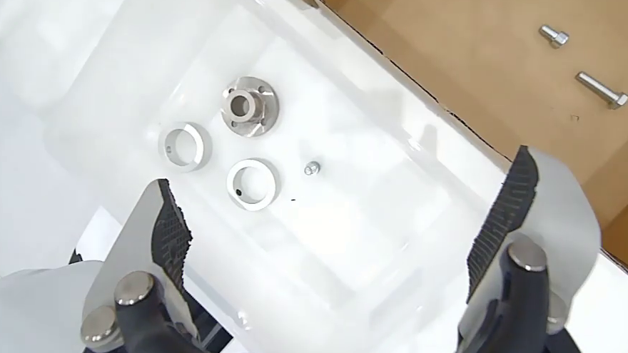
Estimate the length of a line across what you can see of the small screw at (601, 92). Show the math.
Actual size: about 3.9 cm
Opposite edges: (578, 81), (624, 104)
Size in the image = sqrt((624 - 578)^2 + (104 - 81)^2) = 51 px
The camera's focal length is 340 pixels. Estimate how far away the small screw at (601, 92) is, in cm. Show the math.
Distance from the camera = focal length * actual size / size in the image = 340 * 3.9 / 51 = 26.0 cm
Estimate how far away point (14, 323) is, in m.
0.311
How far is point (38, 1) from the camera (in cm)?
36.6
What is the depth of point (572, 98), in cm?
27.6
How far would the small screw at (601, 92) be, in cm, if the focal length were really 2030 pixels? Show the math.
Distance from the camera = focal length * actual size / size in the image = 2030 * 3.9 / 51 = 155.2 cm
